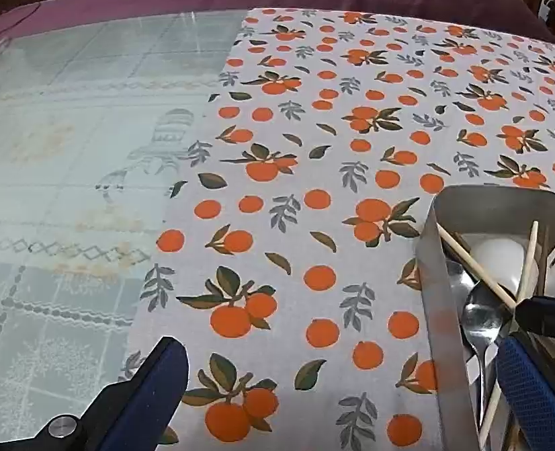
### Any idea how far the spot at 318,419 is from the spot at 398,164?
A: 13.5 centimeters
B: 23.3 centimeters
B

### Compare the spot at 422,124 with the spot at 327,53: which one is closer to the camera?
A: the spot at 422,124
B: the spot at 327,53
A

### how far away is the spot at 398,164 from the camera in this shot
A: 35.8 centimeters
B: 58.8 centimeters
A

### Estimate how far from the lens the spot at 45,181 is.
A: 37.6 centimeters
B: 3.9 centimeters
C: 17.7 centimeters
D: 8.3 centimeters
A

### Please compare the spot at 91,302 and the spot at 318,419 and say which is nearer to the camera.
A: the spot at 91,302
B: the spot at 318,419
B

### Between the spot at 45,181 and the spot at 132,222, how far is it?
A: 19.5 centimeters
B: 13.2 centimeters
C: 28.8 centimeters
B

